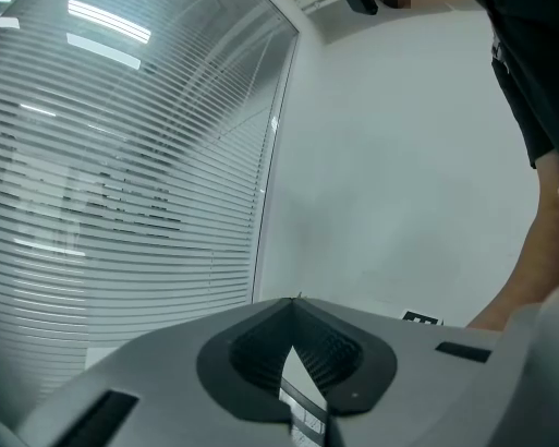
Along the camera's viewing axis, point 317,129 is 0.678 metres out.
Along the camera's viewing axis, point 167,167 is 0.382 metres out.
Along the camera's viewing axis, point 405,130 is 0.486 metres out.
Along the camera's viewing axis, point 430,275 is 0.399 metres out.
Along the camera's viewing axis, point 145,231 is 0.354 metres out.
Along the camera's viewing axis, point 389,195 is 0.503 metres out.
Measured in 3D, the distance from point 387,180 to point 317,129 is 0.394 metres.
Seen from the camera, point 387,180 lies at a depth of 0.512 metres.
